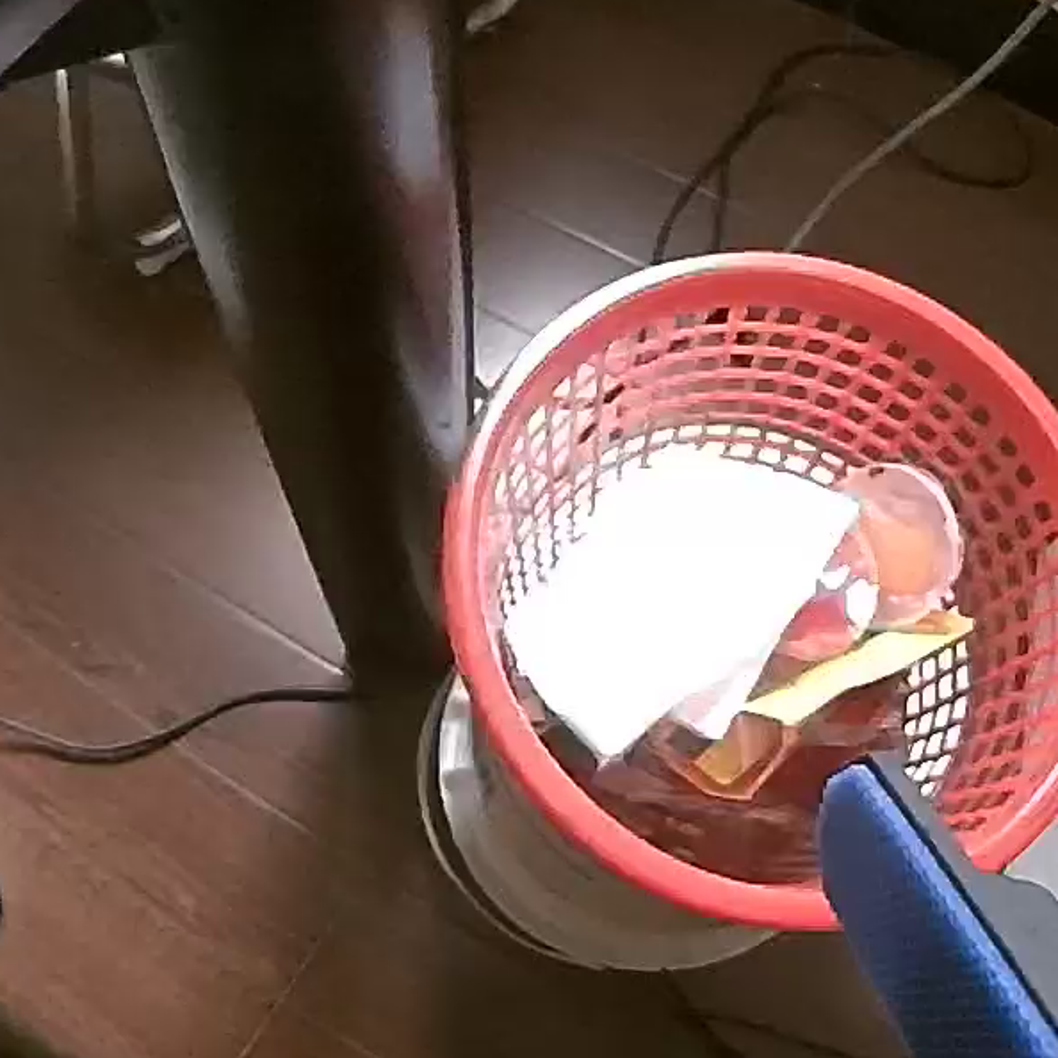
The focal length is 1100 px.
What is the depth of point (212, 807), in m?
0.717
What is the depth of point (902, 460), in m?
0.364
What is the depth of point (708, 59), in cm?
96.9
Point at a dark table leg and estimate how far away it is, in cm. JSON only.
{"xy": [341, 250], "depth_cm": 30.6}
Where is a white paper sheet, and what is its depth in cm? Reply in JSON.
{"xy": [670, 597], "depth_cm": 34.3}
